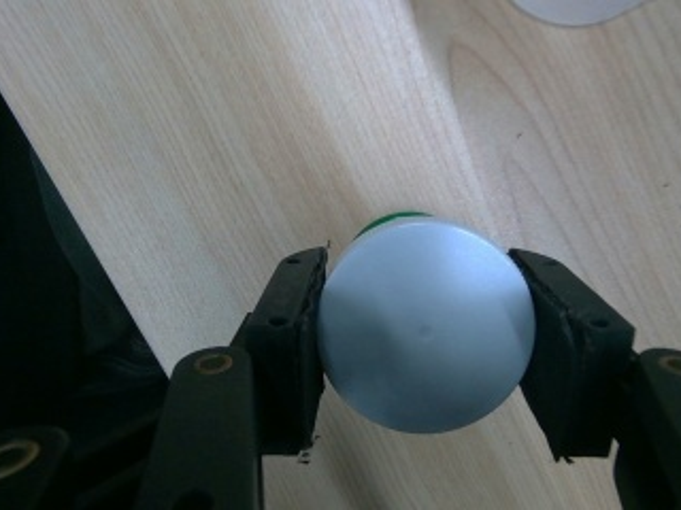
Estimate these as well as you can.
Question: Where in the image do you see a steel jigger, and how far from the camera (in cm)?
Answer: steel jigger not visible

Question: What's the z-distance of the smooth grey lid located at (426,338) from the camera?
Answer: 7.8cm

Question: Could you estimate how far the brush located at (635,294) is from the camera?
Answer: can't see any brush

